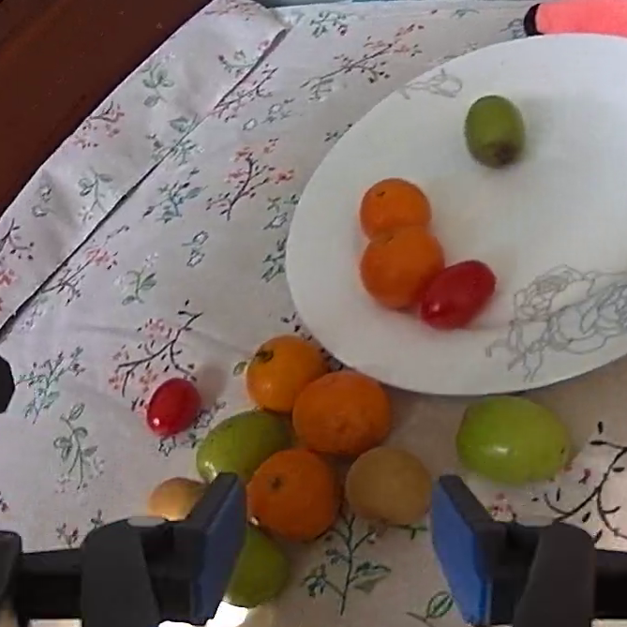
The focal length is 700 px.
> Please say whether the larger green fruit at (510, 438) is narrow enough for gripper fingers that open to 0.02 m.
No
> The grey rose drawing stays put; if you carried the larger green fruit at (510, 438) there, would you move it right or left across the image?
Right
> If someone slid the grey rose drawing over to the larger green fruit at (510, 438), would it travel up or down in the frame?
Down
